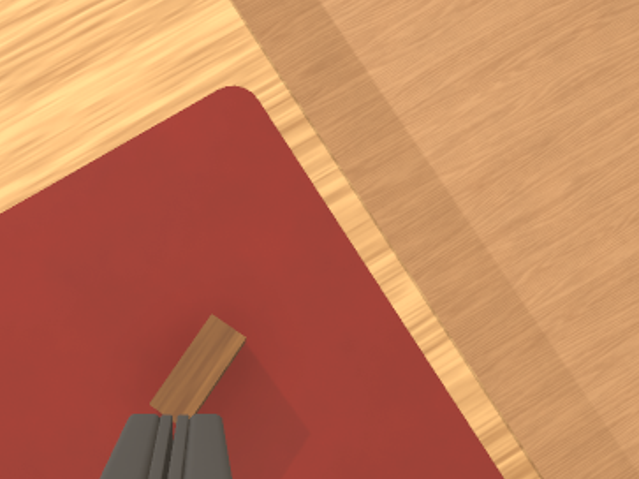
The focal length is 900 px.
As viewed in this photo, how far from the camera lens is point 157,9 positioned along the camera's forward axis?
0.489m

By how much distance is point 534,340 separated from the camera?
115.5cm

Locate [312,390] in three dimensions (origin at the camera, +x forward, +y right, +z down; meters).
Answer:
(0.453, -0.004, 0.075)

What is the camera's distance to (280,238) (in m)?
0.468

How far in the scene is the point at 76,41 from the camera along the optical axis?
0.481 meters

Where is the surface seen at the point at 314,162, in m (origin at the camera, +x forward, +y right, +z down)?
(0.479, -0.003, -0.041)

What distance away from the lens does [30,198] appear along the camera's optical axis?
460 mm

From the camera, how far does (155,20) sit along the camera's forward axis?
0.488m

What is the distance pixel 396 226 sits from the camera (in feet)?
3.835

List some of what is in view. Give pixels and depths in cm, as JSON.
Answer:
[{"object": "block", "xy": [199, 370], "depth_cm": 42.6}]

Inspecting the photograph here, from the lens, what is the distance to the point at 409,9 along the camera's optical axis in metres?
1.234

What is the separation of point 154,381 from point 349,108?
798 mm
